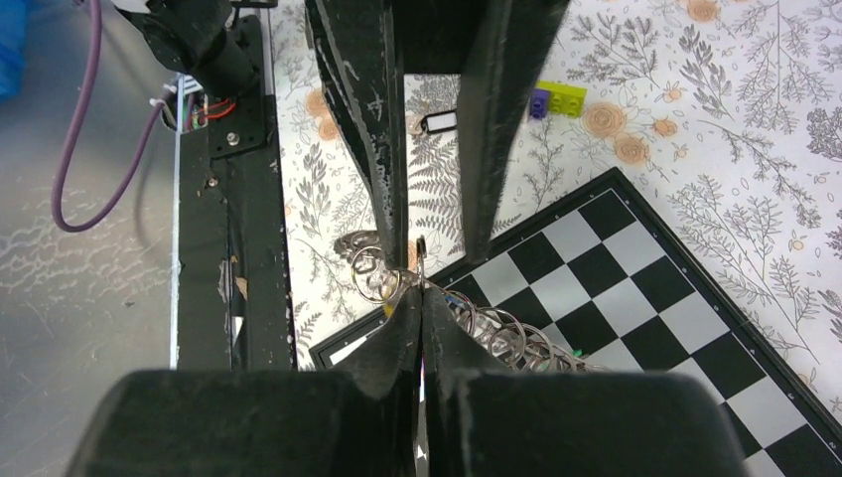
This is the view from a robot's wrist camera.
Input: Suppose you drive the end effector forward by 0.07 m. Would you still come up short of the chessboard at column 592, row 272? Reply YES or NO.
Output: YES
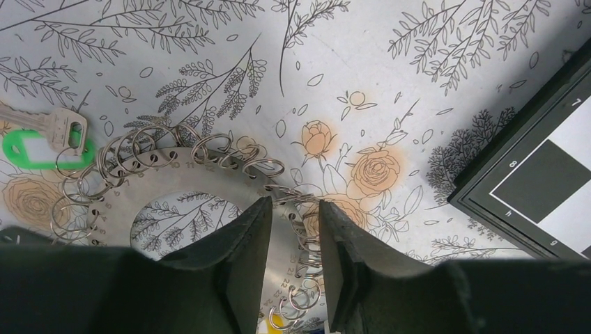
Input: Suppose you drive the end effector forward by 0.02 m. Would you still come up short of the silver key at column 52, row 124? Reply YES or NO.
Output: YES
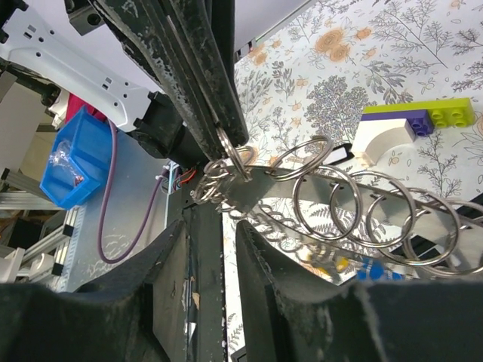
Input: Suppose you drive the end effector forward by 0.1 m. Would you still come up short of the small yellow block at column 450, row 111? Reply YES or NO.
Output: YES
